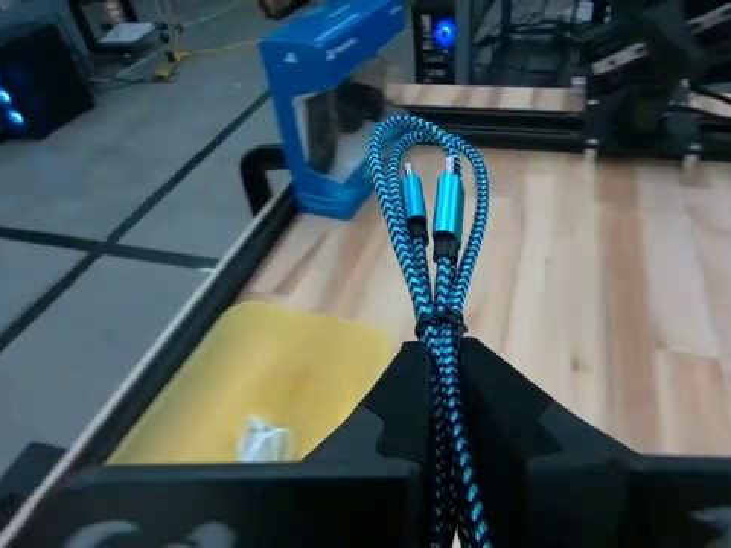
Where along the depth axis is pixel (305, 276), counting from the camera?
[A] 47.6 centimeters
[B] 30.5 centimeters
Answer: [A] 47.6 centimeters
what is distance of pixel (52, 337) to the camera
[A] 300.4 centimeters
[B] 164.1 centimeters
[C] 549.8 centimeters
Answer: [B] 164.1 centimeters
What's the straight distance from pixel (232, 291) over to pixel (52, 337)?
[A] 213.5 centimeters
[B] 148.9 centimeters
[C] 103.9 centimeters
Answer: [B] 148.9 centimeters
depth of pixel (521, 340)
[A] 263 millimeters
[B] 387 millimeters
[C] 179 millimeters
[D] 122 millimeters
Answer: [B] 387 millimeters
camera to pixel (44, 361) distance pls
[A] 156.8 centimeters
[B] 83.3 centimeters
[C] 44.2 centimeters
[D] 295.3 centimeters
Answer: [A] 156.8 centimeters
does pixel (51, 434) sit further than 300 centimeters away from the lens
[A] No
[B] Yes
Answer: [A] No
